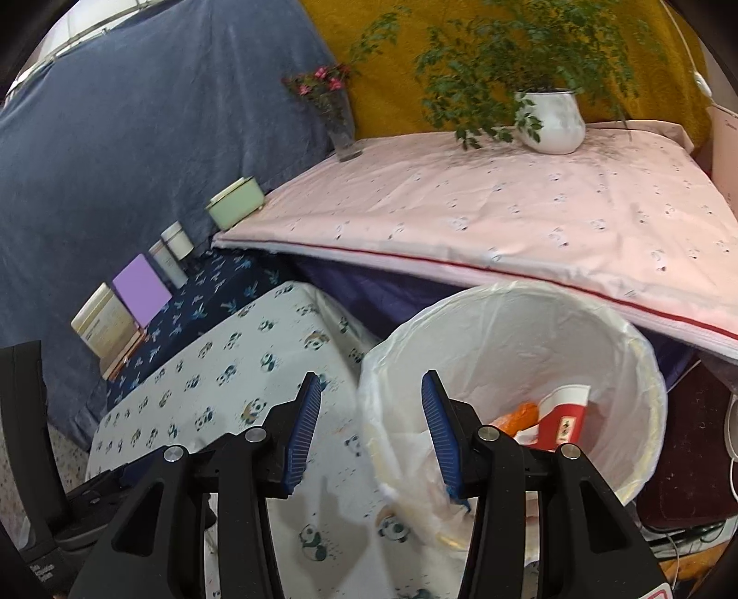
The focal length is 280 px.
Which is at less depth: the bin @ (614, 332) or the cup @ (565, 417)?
The bin
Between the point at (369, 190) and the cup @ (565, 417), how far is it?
21.6 inches
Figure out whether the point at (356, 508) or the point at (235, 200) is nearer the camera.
The point at (356, 508)
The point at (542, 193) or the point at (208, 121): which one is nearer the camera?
The point at (542, 193)
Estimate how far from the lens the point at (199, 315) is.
25.4 inches
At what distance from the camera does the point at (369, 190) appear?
22.9 inches
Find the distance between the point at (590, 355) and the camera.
8.7 inches
